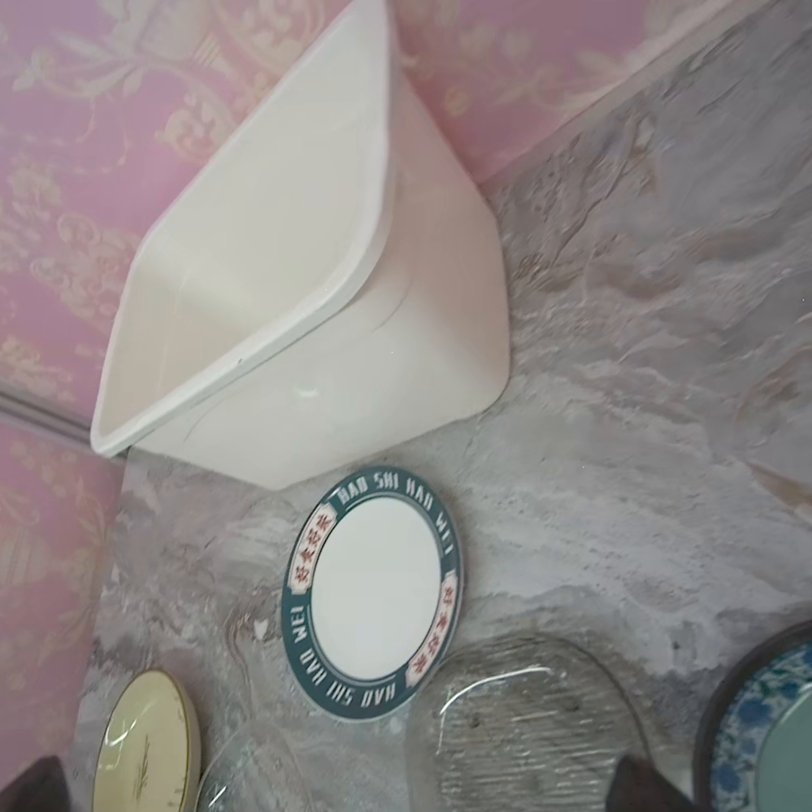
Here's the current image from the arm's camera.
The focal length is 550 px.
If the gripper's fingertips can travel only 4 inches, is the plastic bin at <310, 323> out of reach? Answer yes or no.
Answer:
Yes.
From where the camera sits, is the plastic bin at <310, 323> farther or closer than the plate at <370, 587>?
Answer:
Closer.
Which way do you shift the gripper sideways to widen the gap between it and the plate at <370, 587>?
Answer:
Left.
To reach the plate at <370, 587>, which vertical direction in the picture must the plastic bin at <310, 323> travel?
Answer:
Down.
